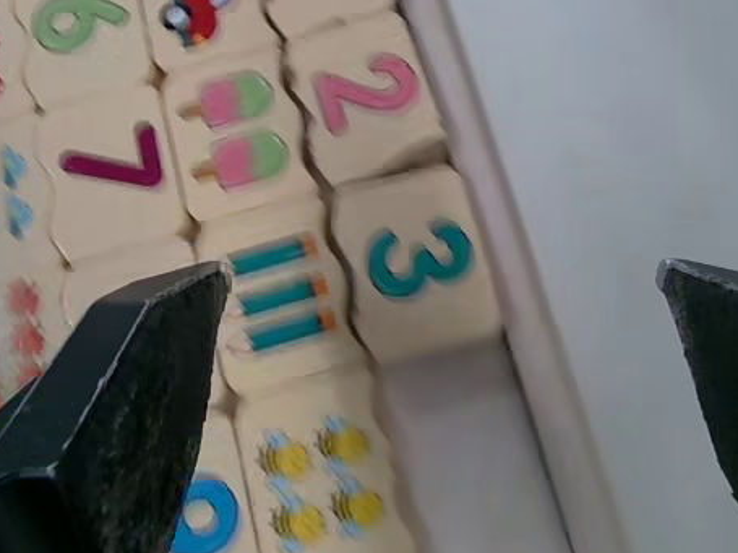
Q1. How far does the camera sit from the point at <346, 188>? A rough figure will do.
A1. 13 cm

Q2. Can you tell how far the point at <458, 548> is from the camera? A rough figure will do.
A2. 12 cm

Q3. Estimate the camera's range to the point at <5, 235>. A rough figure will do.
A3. 13 cm

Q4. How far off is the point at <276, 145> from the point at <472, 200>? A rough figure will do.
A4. 4 cm

